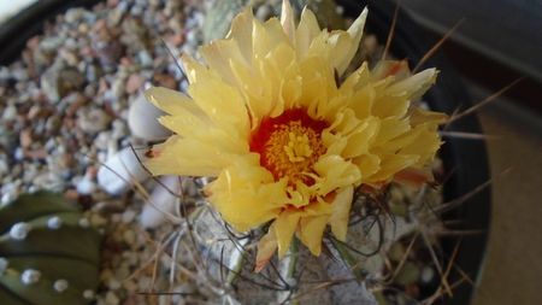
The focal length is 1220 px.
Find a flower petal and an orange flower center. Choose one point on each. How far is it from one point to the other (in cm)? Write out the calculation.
Flower petal: at (247, 195), depth ~ 25.0 cm
Orange flower center: at (289, 145), depth ~ 26.2 cm
Gap across the image ~ 1.4 cm
Depth gap = 26.2 - 25.0 = 1.2 cm
Distance = sqrt(gap across the image**2 + depth gap**2) = sqrt(1.4**2 + 1.2**2) = 1.8 cm
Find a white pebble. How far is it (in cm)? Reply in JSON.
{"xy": [160, 203], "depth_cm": 37.8}
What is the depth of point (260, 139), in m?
0.26
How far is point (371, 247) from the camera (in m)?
0.32
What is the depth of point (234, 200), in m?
0.25
